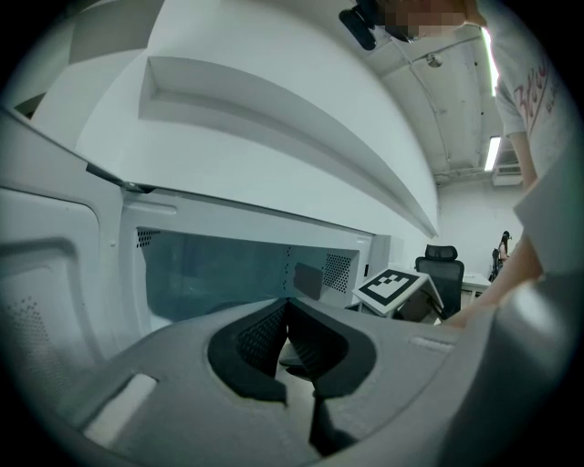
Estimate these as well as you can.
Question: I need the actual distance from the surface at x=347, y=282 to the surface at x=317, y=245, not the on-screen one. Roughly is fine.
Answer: 12 cm

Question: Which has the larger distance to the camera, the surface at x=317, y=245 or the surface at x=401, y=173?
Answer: the surface at x=401, y=173

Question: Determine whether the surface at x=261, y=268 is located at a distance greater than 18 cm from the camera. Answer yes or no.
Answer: yes

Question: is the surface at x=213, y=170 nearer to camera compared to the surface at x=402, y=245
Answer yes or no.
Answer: no

